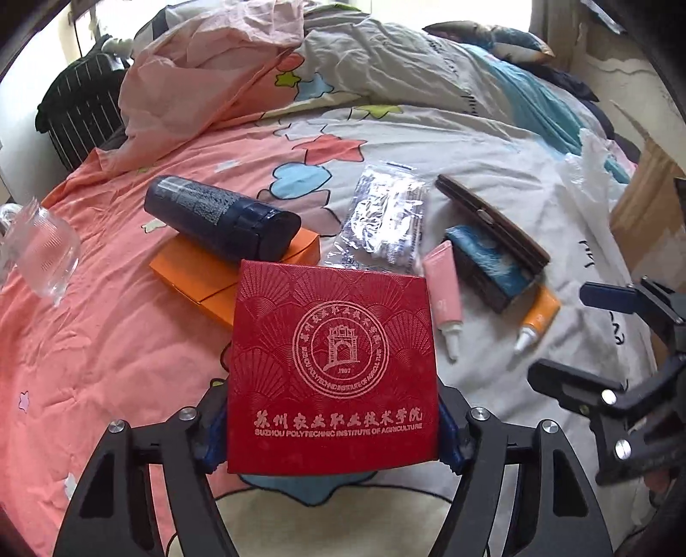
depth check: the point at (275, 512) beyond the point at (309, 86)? No.
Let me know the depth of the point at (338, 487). 11 cm.
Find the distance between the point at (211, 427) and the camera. 7 cm.
